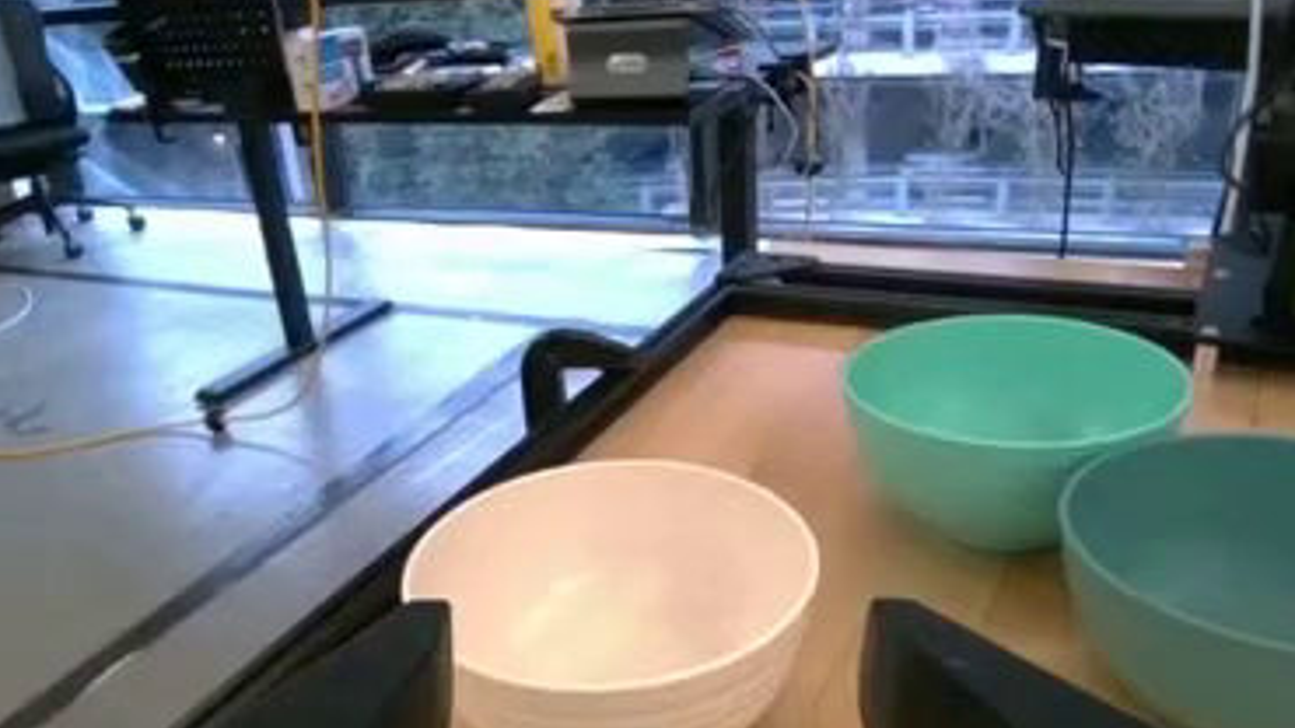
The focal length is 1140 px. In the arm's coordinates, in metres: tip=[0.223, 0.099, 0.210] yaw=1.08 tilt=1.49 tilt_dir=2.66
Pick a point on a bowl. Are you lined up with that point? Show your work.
Bowl: pixel (624, 575)
Where the gripper would land, going straight down: below the picture
Error right in the picture ≈ 0.000 m
Error up in the picture ≈ 0.304 m
Picture right, in the arm's axes = (cos(yaw), sin(yaw)) = (cos(1.08), sin(1.08)) = (0.471, 0.882)
Picture up, in the arm's axes = (-sin(yaw), cos(yaw)) = (-0.882, 0.471)
Move = error right × picture right + error up × picture up = 0.000 × (0.471, 0.882) + 0.304 × (-0.882, 0.471) = (-0.268, 0.143) m
Target = tip + move = (0.223, 0.099) + (-0.268, 0.143) = (-0.045, 0.242) m
Distance to move = √((-0.268)² + 0.143²) = 0.304 m
Lined up (within 0.02 m)? 0.304 ≥ 0.02, so no
